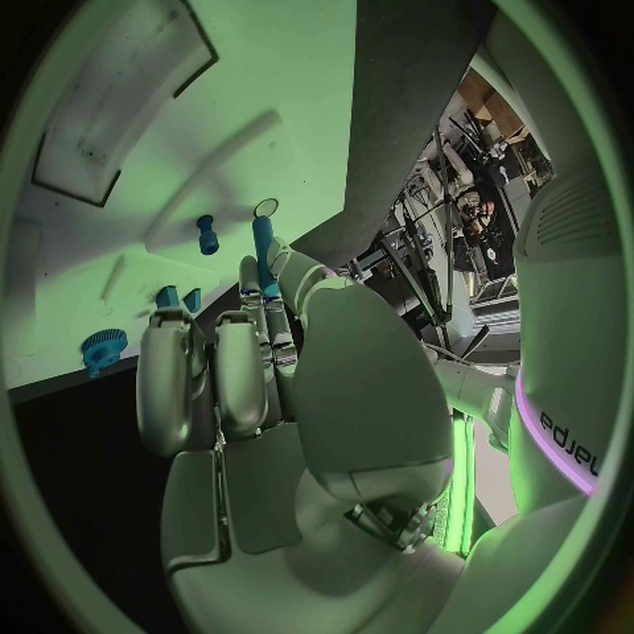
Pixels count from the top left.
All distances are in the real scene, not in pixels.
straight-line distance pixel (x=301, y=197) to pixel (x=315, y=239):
0.13 m
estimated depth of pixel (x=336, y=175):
0.15 m
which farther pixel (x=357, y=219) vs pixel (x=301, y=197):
pixel (x=357, y=219)
